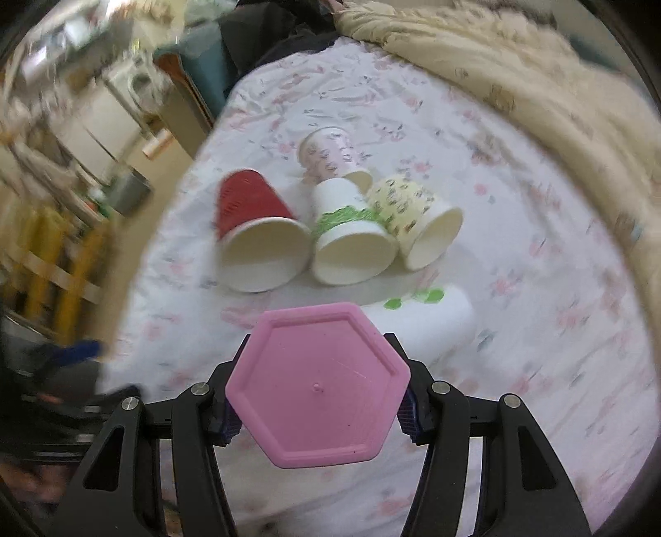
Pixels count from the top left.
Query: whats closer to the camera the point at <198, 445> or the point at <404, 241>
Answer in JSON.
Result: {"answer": "point at <198, 445>"}
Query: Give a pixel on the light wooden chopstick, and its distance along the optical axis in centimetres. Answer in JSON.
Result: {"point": null, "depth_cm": null}
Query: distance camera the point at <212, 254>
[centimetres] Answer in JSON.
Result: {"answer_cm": 28.1}
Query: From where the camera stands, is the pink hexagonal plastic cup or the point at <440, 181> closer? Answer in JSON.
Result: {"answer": "pink hexagonal plastic cup"}
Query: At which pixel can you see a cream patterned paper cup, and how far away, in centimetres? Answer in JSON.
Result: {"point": [413, 223], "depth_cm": 18.9}
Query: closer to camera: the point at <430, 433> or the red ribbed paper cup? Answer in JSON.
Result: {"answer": "point at <430, 433>"}
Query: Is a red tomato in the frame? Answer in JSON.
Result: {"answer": false}
